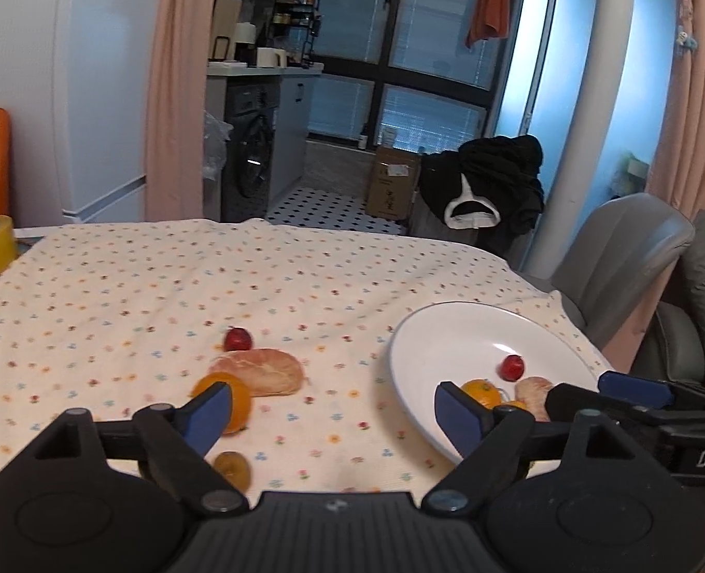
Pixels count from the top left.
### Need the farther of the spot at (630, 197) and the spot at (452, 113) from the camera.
spot at (452, 113)

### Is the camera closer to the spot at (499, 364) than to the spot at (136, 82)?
yes

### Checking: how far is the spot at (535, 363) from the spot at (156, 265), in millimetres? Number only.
415

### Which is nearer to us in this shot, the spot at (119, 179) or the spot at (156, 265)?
spot at (156, 265)

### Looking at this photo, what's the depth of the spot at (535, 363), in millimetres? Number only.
343

